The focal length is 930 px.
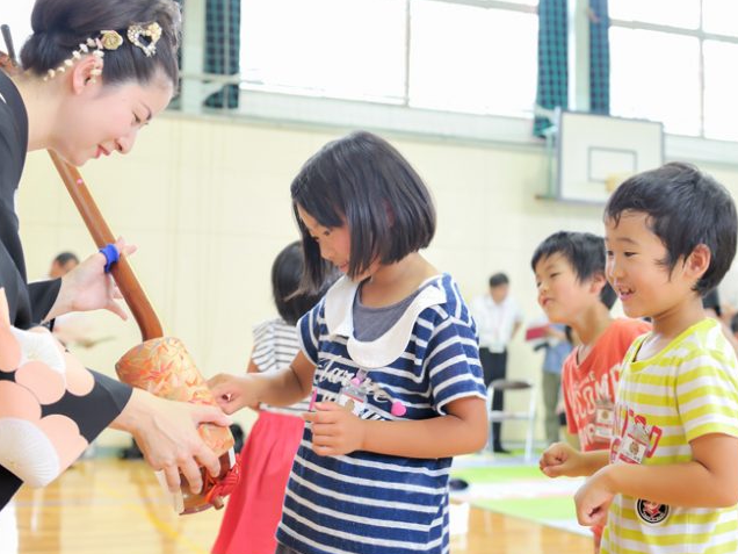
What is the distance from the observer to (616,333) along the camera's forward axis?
6.71ft

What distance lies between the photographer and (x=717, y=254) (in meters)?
1.49

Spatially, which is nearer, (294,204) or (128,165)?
(294,204)

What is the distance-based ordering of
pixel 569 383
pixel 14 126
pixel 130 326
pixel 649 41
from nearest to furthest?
pixel 14 126 → pixel 569 383 → pixel 130 326 → pixel 649 41

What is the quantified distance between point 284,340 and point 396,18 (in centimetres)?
592

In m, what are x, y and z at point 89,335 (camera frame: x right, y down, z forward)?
(-2.05, 0.43, 6.78)

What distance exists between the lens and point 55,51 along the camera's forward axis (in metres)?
1.25

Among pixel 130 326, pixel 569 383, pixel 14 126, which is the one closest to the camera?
pixel 14 126

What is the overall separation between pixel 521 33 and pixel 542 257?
6.74 meters

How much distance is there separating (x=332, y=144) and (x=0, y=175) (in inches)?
24.1

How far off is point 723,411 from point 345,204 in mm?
640

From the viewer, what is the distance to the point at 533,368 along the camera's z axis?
8227mm

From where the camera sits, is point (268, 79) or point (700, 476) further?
point (268, 79)

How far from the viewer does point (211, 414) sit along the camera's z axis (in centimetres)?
126

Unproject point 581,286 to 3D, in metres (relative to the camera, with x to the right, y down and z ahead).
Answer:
(0.52, 0.02, 2.27)

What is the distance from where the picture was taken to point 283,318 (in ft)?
8.80

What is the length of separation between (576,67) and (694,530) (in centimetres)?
794

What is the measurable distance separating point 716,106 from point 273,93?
4430mm

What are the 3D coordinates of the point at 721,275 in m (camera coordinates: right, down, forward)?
(0.57, 0.00, 1.51)

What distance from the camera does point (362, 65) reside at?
7.92 metres

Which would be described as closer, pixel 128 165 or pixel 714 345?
pixel 714 345

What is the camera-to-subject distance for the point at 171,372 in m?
1.30

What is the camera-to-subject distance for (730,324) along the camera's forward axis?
4.35 meters
